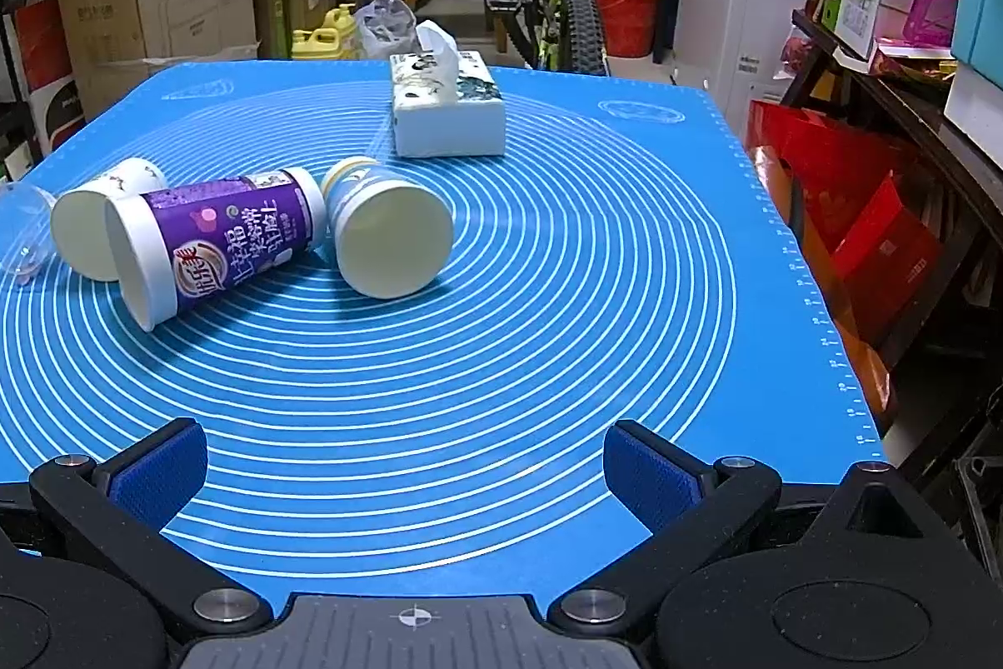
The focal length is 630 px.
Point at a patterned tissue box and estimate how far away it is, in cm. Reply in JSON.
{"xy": [437, 122], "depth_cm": 47.8}
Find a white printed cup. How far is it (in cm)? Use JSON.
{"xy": [81, 212], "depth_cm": 35.4}
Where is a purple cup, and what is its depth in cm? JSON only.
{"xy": [187, 242], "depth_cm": 31.5}
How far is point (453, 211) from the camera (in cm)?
43.6
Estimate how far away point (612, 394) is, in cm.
29.8
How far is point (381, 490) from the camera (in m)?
0.259
